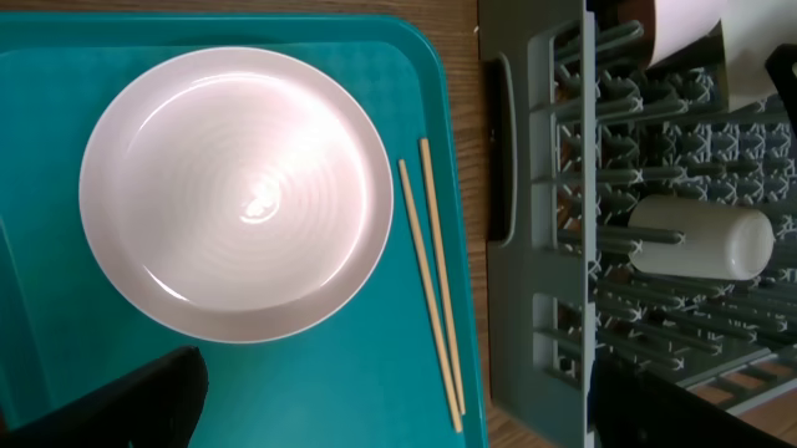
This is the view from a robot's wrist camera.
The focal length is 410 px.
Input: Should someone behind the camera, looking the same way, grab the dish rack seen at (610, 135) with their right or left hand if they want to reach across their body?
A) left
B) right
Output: A
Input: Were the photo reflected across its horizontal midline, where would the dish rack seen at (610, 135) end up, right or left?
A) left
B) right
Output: B
